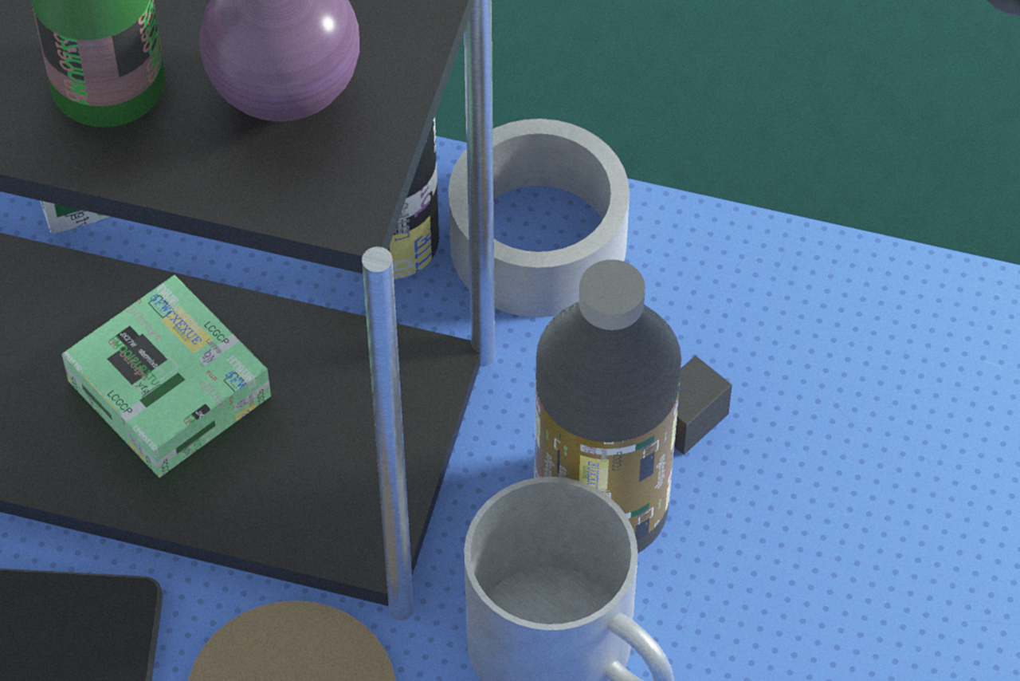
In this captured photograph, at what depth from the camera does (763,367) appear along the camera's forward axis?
5.179 feet

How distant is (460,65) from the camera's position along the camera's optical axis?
85.71 inches

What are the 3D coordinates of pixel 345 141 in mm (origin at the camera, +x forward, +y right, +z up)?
(1268, -69, 84)

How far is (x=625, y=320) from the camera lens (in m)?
1.363

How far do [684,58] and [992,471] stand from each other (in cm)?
62.7

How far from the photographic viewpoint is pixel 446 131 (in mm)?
2250

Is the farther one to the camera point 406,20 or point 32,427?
point 32,427

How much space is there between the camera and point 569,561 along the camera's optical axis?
1503 mm

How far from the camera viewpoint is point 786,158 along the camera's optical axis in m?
2.164

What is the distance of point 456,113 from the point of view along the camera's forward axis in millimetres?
2228

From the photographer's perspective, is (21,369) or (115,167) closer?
(115,167)

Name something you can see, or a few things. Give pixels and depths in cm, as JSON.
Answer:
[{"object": "box", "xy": [166, 375], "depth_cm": 152.7}, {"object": "ball", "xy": [280, 54], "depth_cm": 122.3}]

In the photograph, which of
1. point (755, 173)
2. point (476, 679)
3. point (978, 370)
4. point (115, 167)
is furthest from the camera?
point (755, 173)

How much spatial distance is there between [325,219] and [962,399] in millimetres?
455

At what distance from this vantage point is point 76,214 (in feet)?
5.300

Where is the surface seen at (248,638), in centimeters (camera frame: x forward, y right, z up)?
(149.0, -13.0, -14.8)

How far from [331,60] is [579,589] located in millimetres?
378

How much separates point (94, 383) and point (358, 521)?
15.2 centimetres
